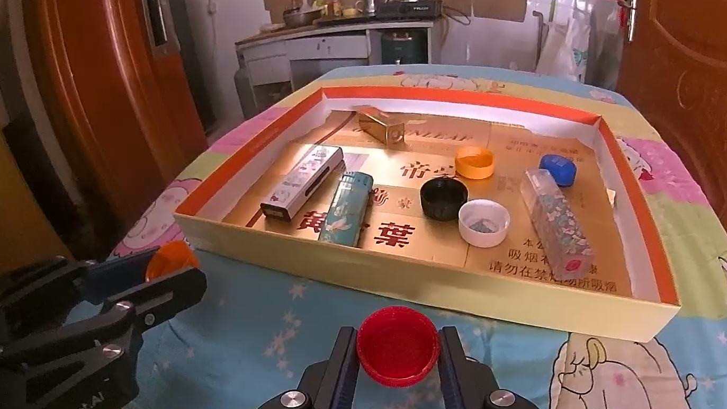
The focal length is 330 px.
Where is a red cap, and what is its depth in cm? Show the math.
Position in the image: (397, 346)
Edge pixels: (398, 306), (398, 387)
Apparent span = 387 − 306 = 81 px
Real span ≈ 3.0 cm
Distance = focal length × real span / apparent span = 330 × 3.0 / 81 = 12.2 cm
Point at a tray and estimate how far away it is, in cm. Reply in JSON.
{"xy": [512, 300], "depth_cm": 13.7}
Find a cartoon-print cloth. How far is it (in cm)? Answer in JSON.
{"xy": [618, 382], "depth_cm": 12.1}
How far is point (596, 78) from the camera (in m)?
1.248
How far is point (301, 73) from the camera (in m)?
1.703
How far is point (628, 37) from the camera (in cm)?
65.3
